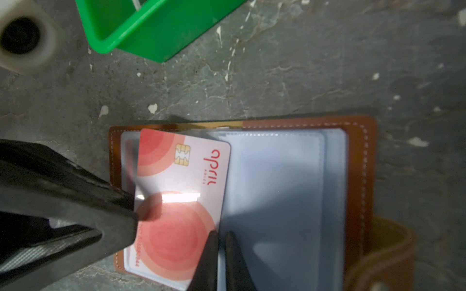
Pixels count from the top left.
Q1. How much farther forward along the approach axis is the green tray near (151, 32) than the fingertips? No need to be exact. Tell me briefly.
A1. 0.04 m or so.

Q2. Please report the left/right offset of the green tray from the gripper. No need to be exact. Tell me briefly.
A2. About 0.03 m to the left.

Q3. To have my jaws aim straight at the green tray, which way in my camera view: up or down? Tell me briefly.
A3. Up from the camera's view.

